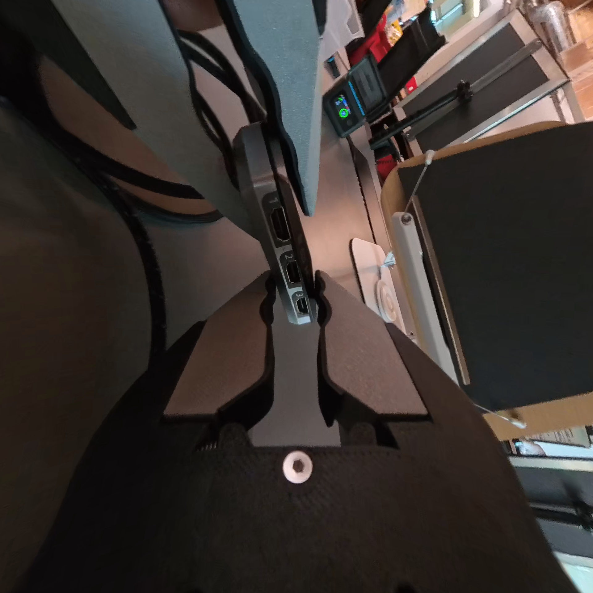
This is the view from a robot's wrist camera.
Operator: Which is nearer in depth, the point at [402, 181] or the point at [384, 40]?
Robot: the point at [402, 181]
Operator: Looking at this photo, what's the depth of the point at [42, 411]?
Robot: ~94 mm
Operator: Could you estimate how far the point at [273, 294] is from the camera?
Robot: ~128 mm
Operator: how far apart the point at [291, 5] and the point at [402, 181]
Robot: ~249 mm
